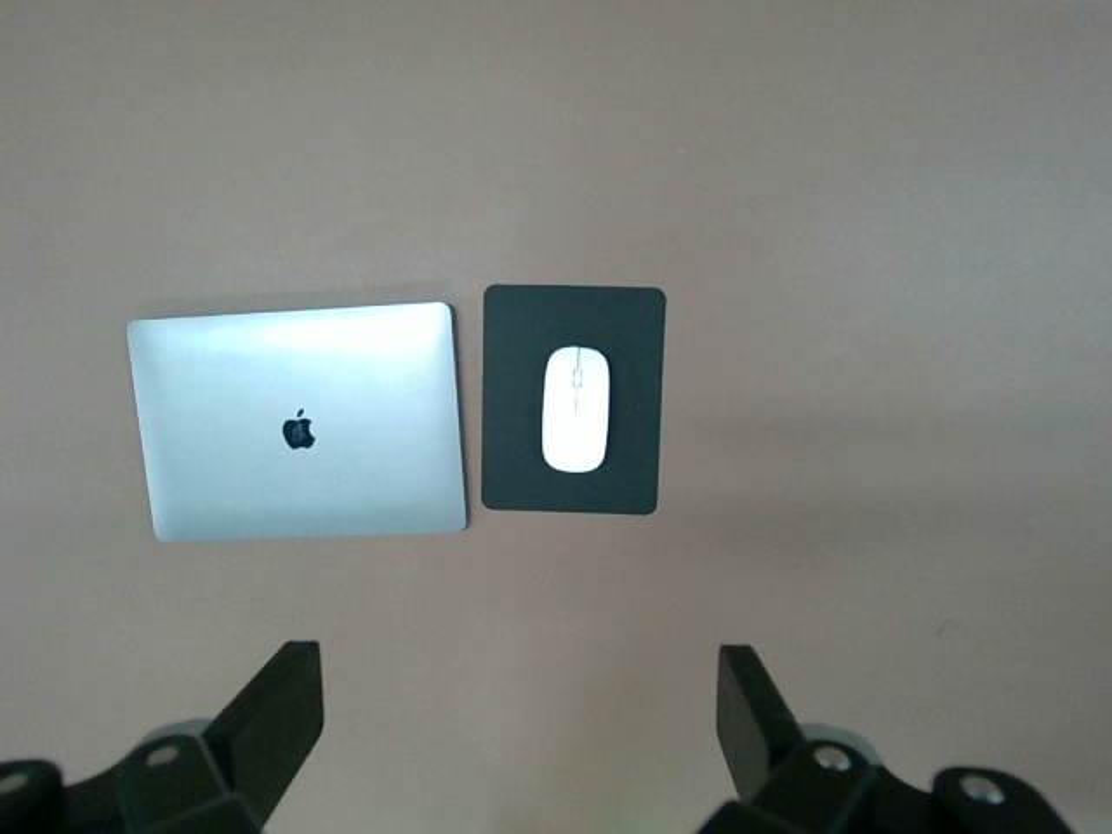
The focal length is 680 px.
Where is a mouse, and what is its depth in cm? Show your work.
Pixel: (577, 372)
Edge pixels: (575, 346), (575, 471)
Size in pixels = 471 - 346 = 125 px
Actual size ~ 11.2 cm
Distance = focal length * actual size / size in pixels = 680 * 11.2 / 125 = 60.9 cm
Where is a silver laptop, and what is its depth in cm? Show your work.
Pixel: (310, 421)
Edge pixels: (142, 435), (457, 416)
Size in pixels = sqrt((457 - 142)**2 + (435 - 416)**2) = 316 px
Actual size ~ 30.0 cm
Distance = focal length * actual size / size in pixels = 680 * 30.0 / 316 = 64.6 cm
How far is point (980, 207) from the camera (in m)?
0.59
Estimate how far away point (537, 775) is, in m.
0.67
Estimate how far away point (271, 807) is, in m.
0.13
